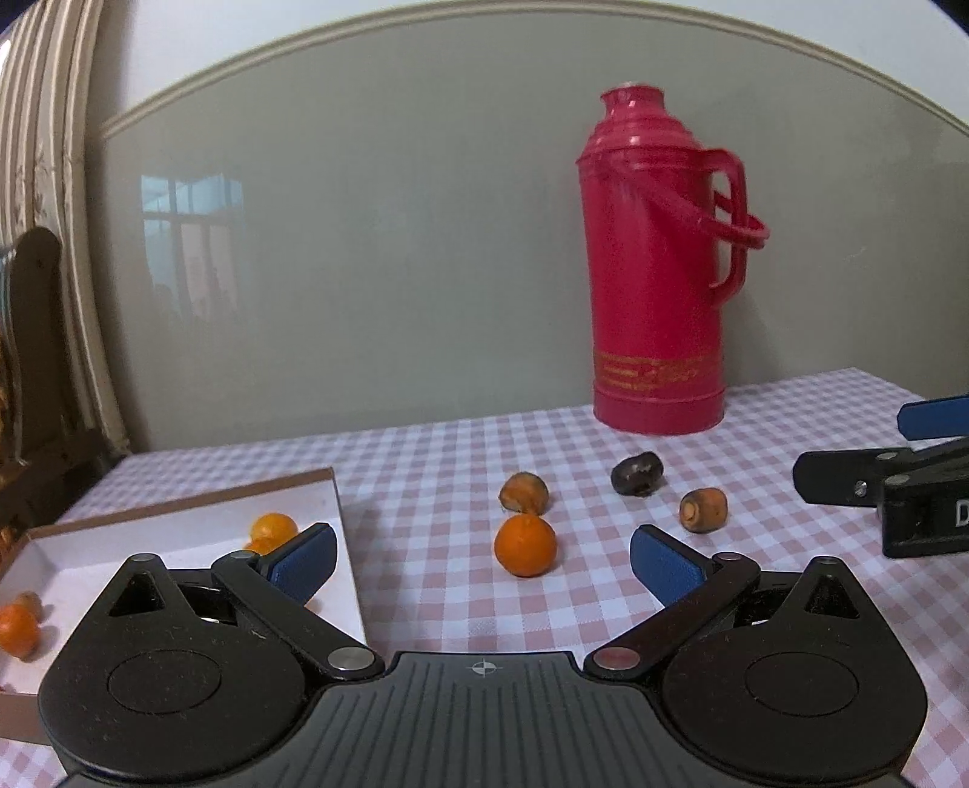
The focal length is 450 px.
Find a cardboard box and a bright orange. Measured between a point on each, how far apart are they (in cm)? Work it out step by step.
Cardboard box: at (180, 537), depth ≈ 30.0 cm
Bright orange: at (526, 548), depth ≈ 25.6 cm
Difference across the image ≈ 27.4 cm
Depth difference = 30.0 − 25.6 = 4.4 cm
Straight-line distance = √(difference across the image² + depth difference²) = √(27.4² + 4.4²) = 27.8 cm
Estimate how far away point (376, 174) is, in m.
0.481
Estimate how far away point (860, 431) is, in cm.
36.2
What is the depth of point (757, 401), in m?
0.481
